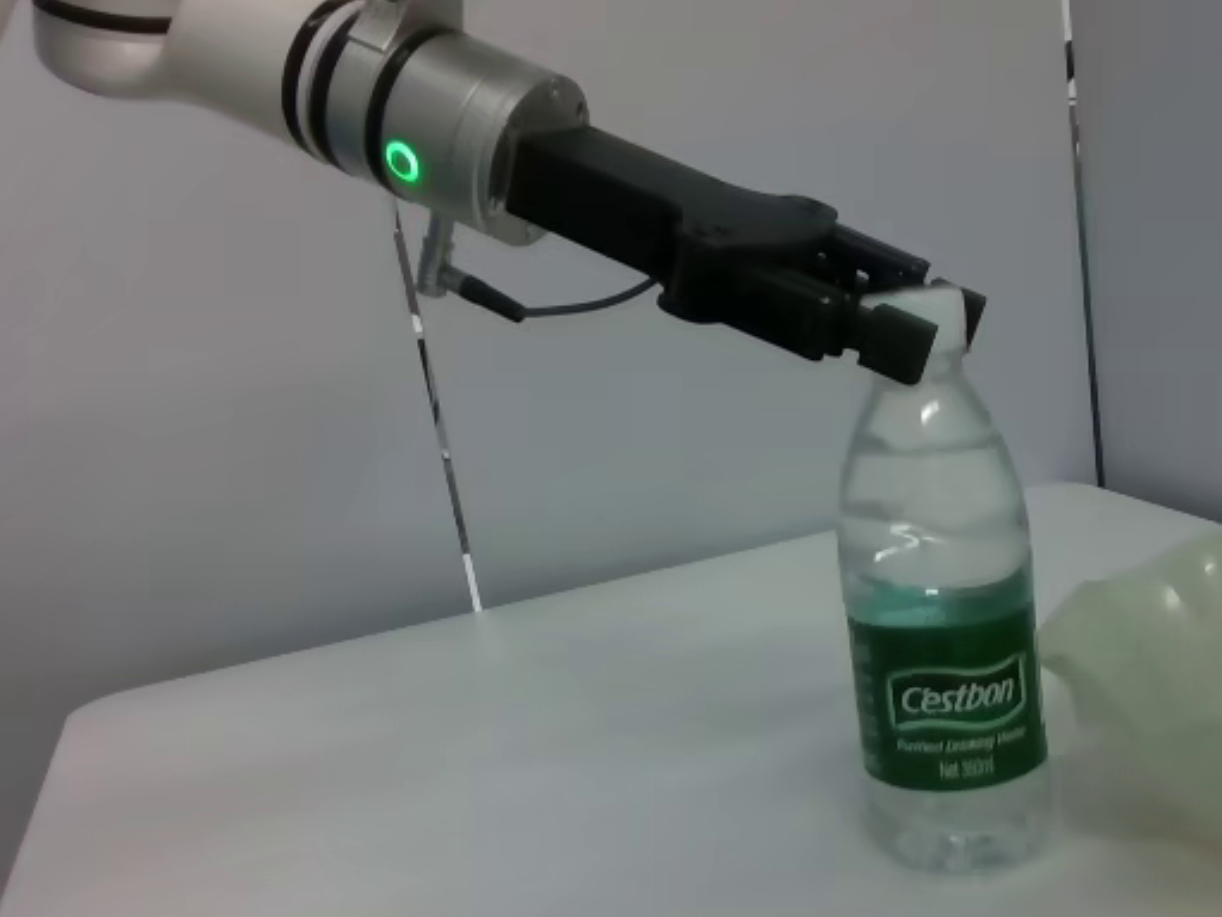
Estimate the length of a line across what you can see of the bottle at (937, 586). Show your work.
Real size ≈ 17.7 cm
Edge pixels: (912, 289), (963, 872)
Size in the image = √((963 - 912)² + (872 - 289)²) = 585 px
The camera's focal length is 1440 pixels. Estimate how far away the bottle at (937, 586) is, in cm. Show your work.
Depth = focal length × real size / size in the image = 1440 × 17.7 / 585 = 43.6 cm
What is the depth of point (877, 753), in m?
0.447
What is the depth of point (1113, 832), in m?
0.470
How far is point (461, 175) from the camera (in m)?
0.450
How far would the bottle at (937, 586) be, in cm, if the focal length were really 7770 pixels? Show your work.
Depth = focal length × real size / size in the image = 7770 × 17.7 / 585 = 235.1 cm
